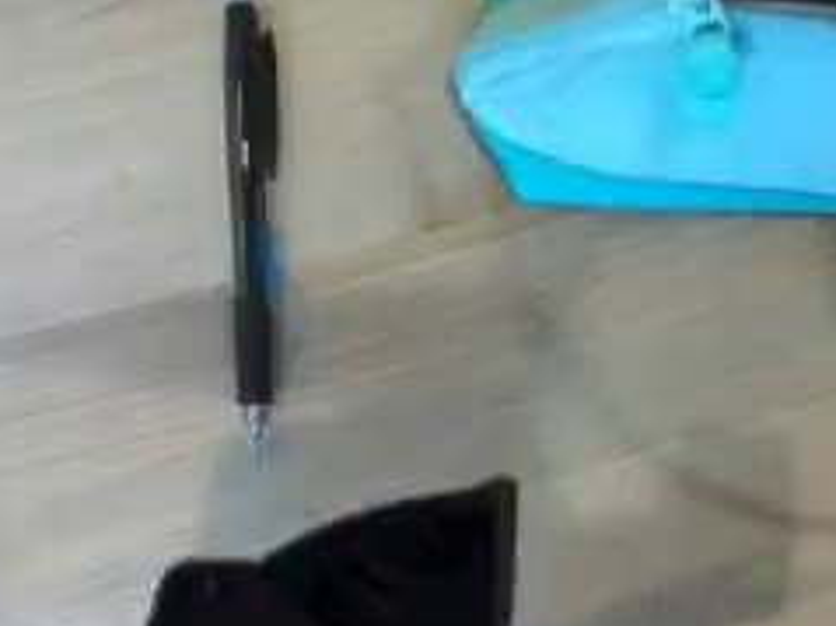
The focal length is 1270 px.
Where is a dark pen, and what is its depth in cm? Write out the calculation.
Pixel: (253, 57)
Edges: (251, 1), (251, 442)
Span in pixels = 442 - 1 = 441 px
Physical span ≈ 14.0 cm
Depth = focal length * physical span / span in pixels = 1270 * 14.0 / 441 = 40.3 cm
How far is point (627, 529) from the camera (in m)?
0.436
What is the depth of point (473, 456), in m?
0.426
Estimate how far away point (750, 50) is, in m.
0.356
